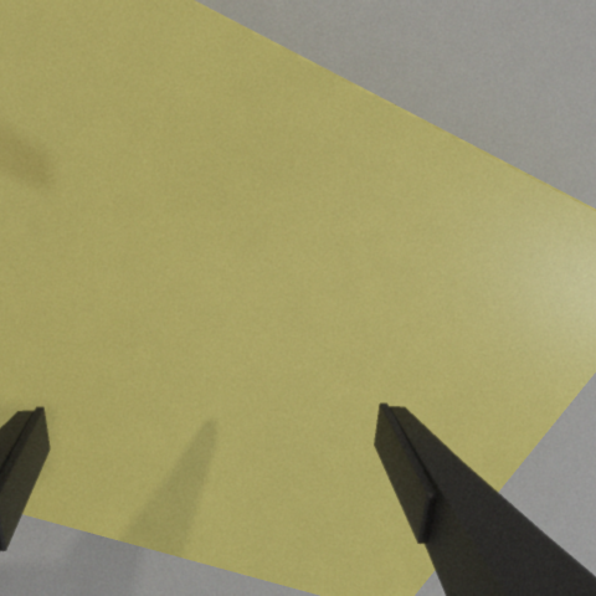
The gripper's remaining advance to be level with the box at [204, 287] is 0.077 m.
Horizontally, the spot at [591, 344] is offset from the gripper to the right.
In the camera picture, the jaws need to travel toward the spot at [571, 113] by going up.
The spot at [571, 113] sits 0.211 m from the camera.
In the photo, the spot at [571, 113] is found to the right of the gripper.
I need to move sideways to line up with the box, and the move is 0.003 m to the left.
The spot at [337, 577] is at a depth of 0.233 m.
